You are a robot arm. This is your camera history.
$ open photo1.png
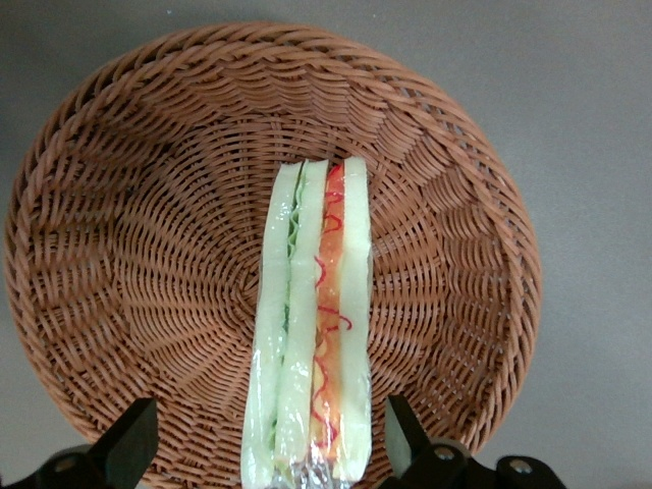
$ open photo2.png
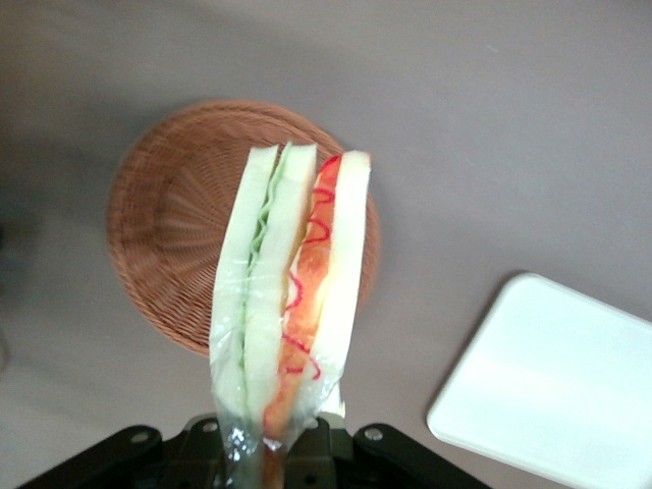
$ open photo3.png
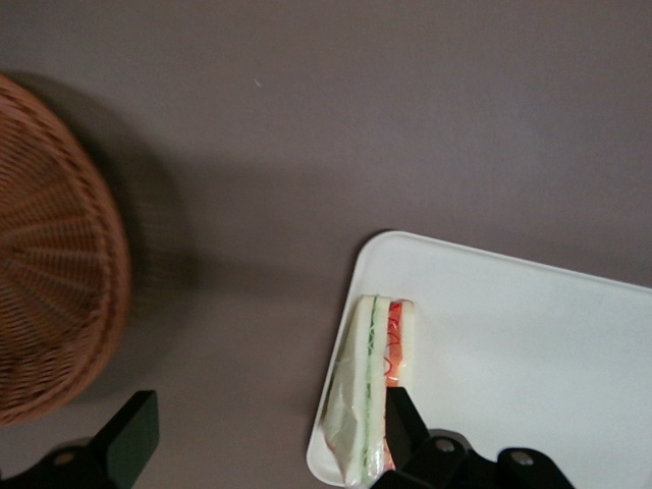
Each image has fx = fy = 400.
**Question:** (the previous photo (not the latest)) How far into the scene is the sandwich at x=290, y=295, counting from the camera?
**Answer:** 13.9 cm

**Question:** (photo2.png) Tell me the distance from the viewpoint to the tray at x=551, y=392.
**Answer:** 53.8 cm

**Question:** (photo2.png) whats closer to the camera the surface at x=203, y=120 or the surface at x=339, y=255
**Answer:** the surface at x=339, y=255

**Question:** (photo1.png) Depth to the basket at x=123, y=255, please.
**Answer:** 25.6 cm

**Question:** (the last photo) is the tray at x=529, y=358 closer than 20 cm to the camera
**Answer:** no

